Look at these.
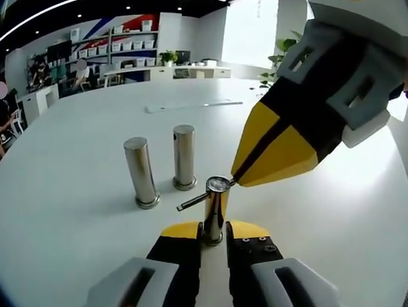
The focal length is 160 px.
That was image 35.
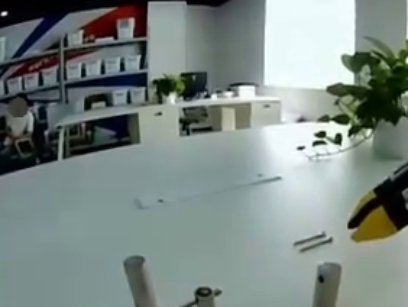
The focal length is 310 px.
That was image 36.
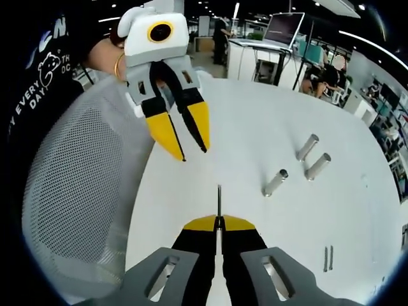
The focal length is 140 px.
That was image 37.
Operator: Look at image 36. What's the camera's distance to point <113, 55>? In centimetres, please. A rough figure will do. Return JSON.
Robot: {"value_cm": 501}
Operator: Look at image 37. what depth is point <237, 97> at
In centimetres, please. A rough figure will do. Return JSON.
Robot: {"value_cm": 38}
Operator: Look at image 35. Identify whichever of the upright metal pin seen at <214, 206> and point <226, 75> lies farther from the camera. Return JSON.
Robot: {"value": "point <226, 75>"}
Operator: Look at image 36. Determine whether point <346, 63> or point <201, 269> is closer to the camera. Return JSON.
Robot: {"value": "point <201, 269>"}
